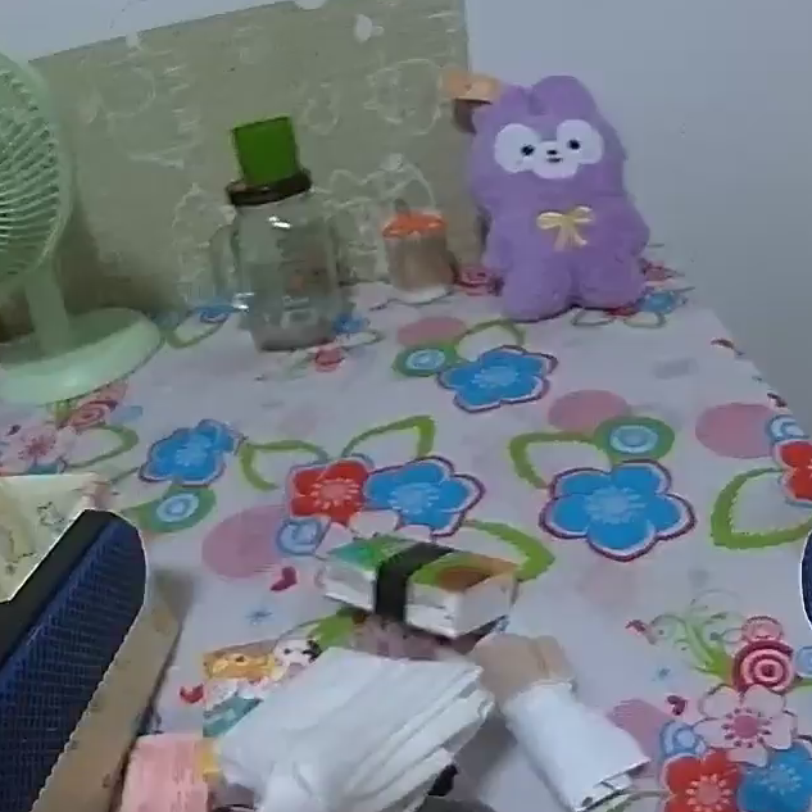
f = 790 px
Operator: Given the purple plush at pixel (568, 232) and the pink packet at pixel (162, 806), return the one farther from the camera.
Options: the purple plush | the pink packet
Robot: the purple plush
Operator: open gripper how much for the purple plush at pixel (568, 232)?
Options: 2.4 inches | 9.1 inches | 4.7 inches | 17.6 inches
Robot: 4.7 inches
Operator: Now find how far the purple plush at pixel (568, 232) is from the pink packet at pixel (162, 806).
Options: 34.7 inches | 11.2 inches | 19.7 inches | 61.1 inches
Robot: 19.7 inches
